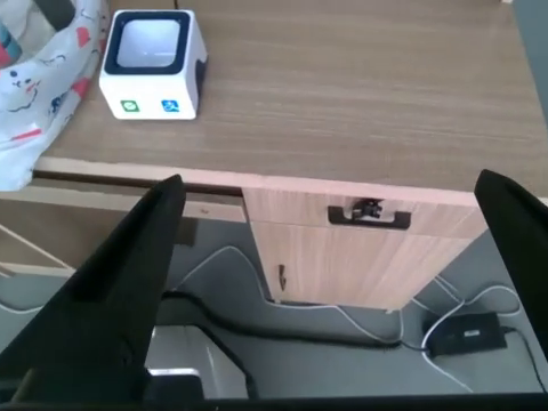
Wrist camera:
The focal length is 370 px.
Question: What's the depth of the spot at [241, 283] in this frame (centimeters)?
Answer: 108

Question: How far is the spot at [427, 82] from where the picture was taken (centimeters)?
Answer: 46

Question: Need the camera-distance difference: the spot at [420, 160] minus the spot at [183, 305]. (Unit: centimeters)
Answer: -65

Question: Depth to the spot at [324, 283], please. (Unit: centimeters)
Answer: 76

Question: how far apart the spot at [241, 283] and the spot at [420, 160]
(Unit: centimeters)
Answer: 77

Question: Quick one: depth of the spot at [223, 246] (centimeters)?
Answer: 114

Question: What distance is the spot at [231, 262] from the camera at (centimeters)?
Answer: 111

